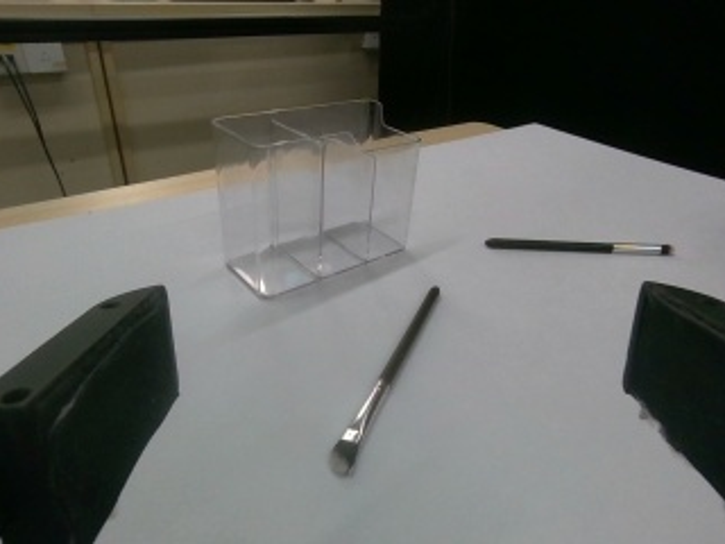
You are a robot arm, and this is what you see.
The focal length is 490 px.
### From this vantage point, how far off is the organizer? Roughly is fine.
~30 cm

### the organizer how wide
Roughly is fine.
~13 cm

